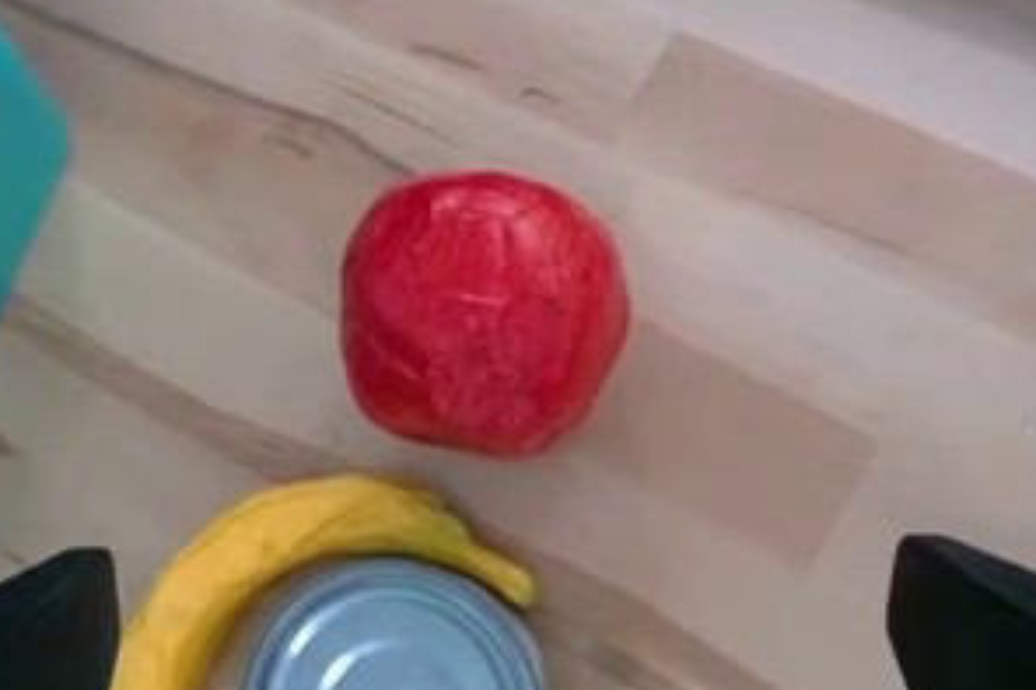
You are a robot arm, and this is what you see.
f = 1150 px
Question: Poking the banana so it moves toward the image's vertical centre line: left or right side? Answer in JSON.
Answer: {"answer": "left"}

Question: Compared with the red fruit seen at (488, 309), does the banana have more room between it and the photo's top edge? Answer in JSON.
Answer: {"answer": "yes"}

